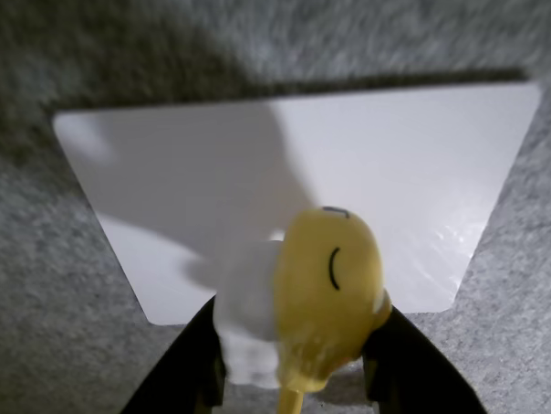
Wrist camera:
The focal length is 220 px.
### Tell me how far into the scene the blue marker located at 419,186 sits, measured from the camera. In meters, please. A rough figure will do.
no blue marker in view

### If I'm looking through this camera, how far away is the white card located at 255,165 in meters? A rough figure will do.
approx. 0.11 m

